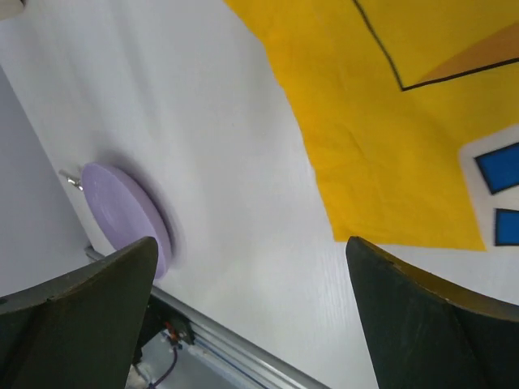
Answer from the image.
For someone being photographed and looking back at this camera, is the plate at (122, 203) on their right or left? Right
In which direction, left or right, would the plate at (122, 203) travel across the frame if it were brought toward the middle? Right
